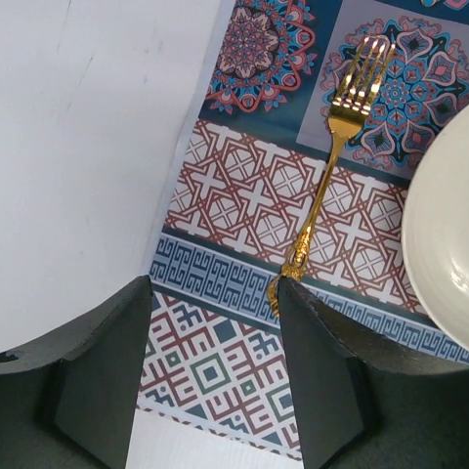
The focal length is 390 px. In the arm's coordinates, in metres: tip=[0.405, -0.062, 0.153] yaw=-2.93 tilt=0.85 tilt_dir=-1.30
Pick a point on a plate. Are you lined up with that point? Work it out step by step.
Plate: pixel (466, 207)
Going straight down, the gripper lands at: (230, 256)
Gap right in the image ≈ 0.169 m
Gap up in the image ≈ 0.035 m
Image right, in the arm's axes = (cos(yaw), sin(yaw)) = (cos(-2.93), sin(-2.93)) = (-0.978, -0.210)
Image up, in the arm's axes = (-sin(yaw), cos(yaw)) = (0.210, -0.978)
Move = gap right * image right + gap up * image up = 0.169 * (-0.978, -0.210) + 0.035 * (0.210, -0.978) = (-0.158, -0.070) m
Goal = tip + move = (0.405, -0.062) + (-0.158, -0.070) = (0.247, -0.132) m
Distance to move = sqrt((-0.158)^2 + (-0.070)^2) = 0.173 m
Lined up (within 0.02 m)? 0.173 >= 0.02, so no
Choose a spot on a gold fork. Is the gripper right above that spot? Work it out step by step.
Gold fork: pixel (354, 98)
Going straight down, the gripper lands at: (230, 256)
Gap right in the image ≈ 0.090 m
Gap up in the image ≈ 0.114 m
Image right, in the arm's axes = (cos(yaw), sin(yaw)) = (cos(-2.93), sin(-2.93)) = (-0.978, -0.210)
Image up, in the arm's axes = (-sin(yaw), cos(yaw)) = (0.210, -0.978)
Move = gap right * image right + gap up * image up = 0.090 * (-0.978, -0.210) + 0.114 * (0.210, -0.978) = (-0.064, -0.130) m
Goal = tip + move = (0.405, -0.062) + (-0.064, -0.130) = (0.341, -0.192) m
Distance to move = sqrt((-0.064)^2 + (-0.130)^2) = 0.145 m
Lined up (within 0.02 m)? 0.145 >= 0.02, so no
